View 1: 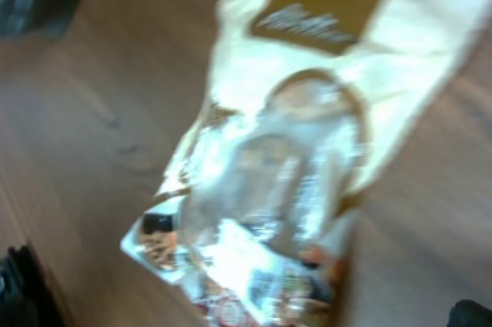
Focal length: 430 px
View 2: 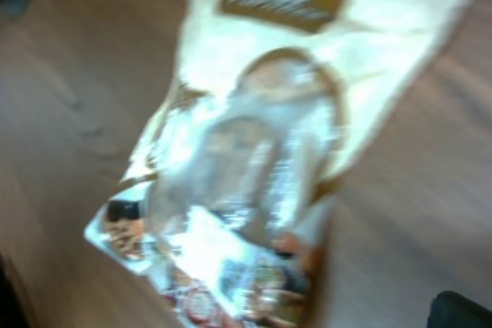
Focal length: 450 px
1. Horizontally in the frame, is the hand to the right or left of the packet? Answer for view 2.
left
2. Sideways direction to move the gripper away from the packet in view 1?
left
